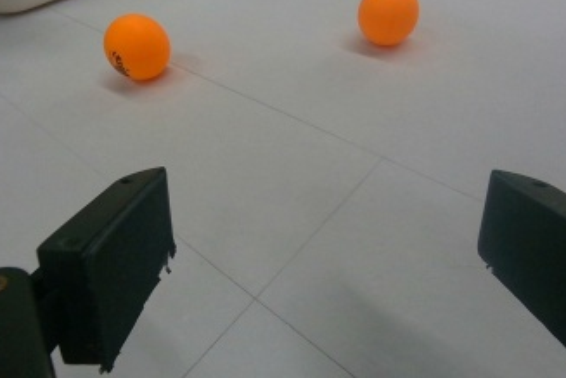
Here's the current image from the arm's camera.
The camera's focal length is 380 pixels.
1. Width across the orange ball at (135, 44), please.
1.5 inches
